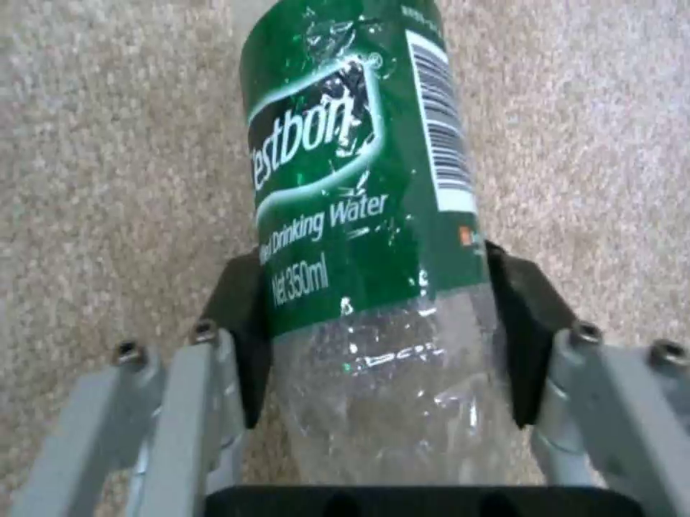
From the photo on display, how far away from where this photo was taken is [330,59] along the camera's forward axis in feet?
0.276

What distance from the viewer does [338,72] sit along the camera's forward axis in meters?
0.084

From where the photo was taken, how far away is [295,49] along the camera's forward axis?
8.7 centimetres

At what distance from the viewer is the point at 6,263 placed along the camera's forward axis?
0.107 metres
